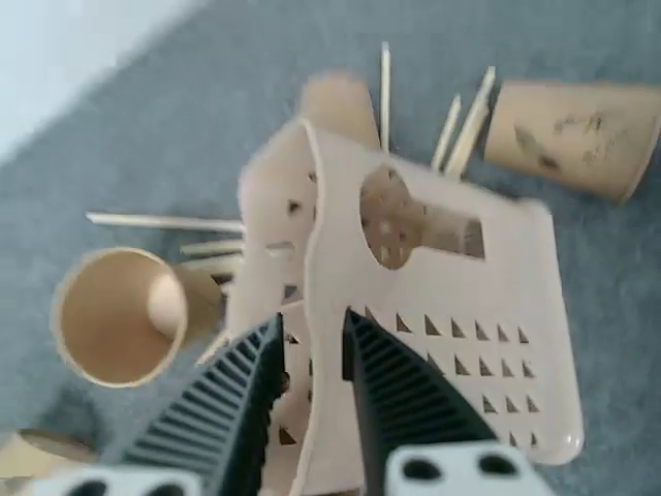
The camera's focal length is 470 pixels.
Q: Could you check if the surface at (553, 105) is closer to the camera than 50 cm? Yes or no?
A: yes
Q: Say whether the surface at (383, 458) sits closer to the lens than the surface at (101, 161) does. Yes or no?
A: yes
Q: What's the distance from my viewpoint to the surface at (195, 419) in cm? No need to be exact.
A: 9
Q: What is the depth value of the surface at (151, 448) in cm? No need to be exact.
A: 8
